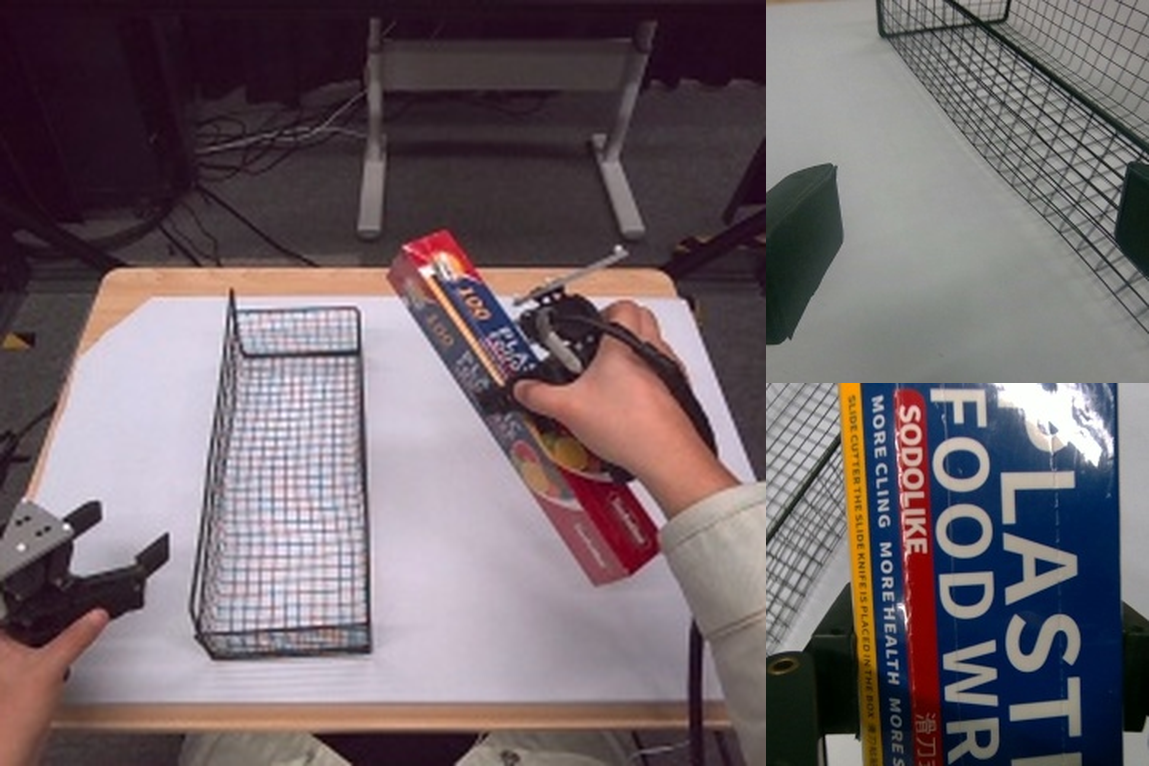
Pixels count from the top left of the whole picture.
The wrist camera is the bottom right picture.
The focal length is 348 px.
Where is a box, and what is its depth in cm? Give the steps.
Location: (1001, 567)
Endpoints: (852, 576), (1118, 572)
Span in pixels = sqrt((1118 - 852)^2 + (576 - 572)^2) = 266 px
Real span: about 5.3 cm
Depth = focal length * real span / span in pixels = 348 * 5.3 / 266 = 6.9 cm
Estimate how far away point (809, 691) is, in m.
0.06
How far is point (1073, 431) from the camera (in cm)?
6.6
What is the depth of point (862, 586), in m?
0.07
